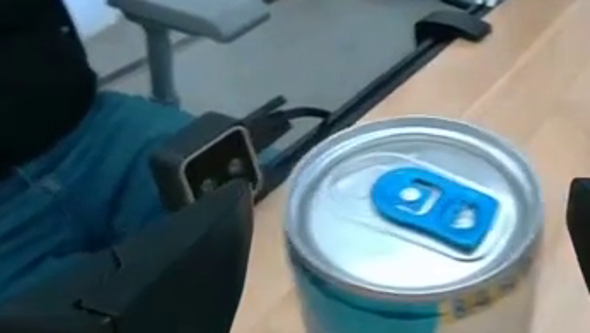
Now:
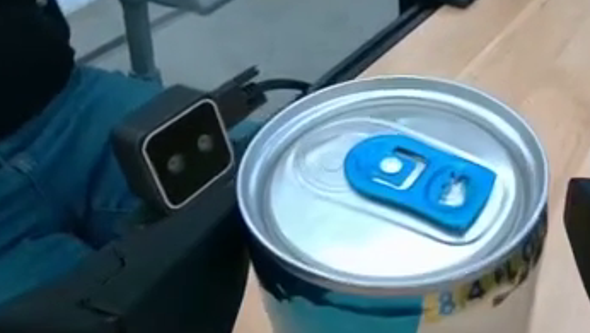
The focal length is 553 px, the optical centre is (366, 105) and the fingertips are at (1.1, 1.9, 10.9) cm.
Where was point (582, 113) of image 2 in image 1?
out of view
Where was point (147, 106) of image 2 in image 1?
[183, 132]
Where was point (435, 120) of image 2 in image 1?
[448, 154]
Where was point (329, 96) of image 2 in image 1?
[356, 133]
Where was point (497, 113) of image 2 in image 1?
[501, 150]
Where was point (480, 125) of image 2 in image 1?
[487, 160]
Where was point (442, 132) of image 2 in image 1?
[454, 165]
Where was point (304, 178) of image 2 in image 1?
[337, 204]
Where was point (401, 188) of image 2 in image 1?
[419, 213]
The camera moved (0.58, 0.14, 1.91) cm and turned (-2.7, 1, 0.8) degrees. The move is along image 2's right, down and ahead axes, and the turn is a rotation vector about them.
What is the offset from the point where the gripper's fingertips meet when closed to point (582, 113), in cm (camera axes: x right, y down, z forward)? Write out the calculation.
Same point in image 1: out of view, so can't triangulate
Depth by eye ≈ 31.0 cm
Right of the camera = (x − centre x) × depth ÷ focal length = (582 − 366) × 31.0 ÷ 553 = 12.1 cm
Down from the camera = (y − centre y) × depth ÷ focal length = (113 − 105) × 31.0 ÷ 553 = 0.4 cm
Offset = (right, down, depth) − fingertips = (12.1, 0.4, 31.0) − (1.1, 1.9, 10.9) = (11.0, -1.5, 20.1) cm
Would the fingertips close on that exact spot? no
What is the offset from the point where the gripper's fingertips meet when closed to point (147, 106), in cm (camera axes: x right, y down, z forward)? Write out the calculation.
Same point in image 1: (183, 132)
Lens distortion: small
Without the rotation = (183, 132) rotated by (2.7, -1, -0.8) degrees = (173, 109)
Parallax in x = 173 − 147 = 26 px
Pixels from centre = 173 − 366 = -193 px
Depth = (focal length × move right − pixels from centre × move ahead) ÷ parallax = (553 × 0.58 − (-193) × 1.91) ÷ 26 = (320.74 − (-368.63)) ÷ 26 = 689.37 ÷ 26 = 26.5 cm
Right of the camera = (x − centre x) × depth ÷ focal length = (147 − 366) × 26.5 ÷ 553 = -10.5 cm
Down from the camera = (y − centre y) × depth ÷ focal length = (106 − 105) × 26.5 ÷ 553 = 0.0 cm
Offset = (right, down, depth) − fingertips = (-10.5, 0.0, 26.5) − (1.1, 1.9, 10.9) = (-11.6, -1.9, 15.6) cm
Would the fingertips close on that exact spot? no
